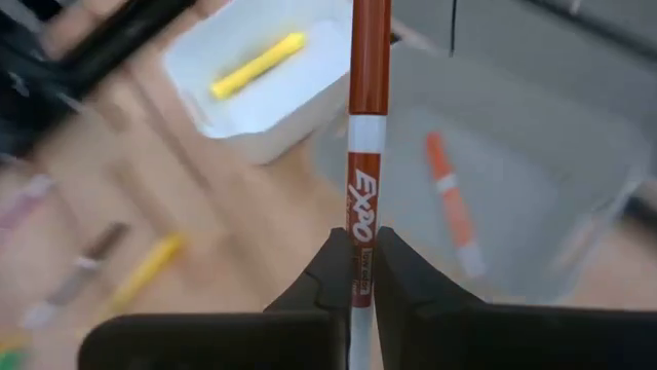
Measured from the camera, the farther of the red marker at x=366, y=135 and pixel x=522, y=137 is pixel x=522, y=137.
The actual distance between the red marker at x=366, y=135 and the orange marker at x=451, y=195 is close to 23 centimeters.
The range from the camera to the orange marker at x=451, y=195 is 29 centimeters.
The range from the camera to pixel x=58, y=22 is 51 centimeters.
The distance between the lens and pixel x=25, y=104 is 42 centimeters.
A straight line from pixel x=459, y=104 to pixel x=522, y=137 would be 6 centimeters long.
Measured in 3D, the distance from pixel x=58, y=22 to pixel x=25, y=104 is 18 centimeters.
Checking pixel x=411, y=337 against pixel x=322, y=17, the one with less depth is pixel x=411, y=337.
